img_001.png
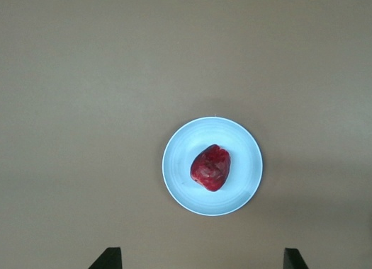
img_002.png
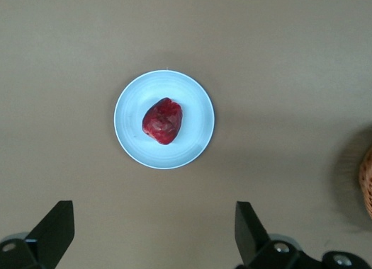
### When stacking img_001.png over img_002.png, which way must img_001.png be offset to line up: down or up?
up

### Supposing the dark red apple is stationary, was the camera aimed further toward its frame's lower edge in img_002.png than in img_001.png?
yes

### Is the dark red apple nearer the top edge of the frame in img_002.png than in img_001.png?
yes

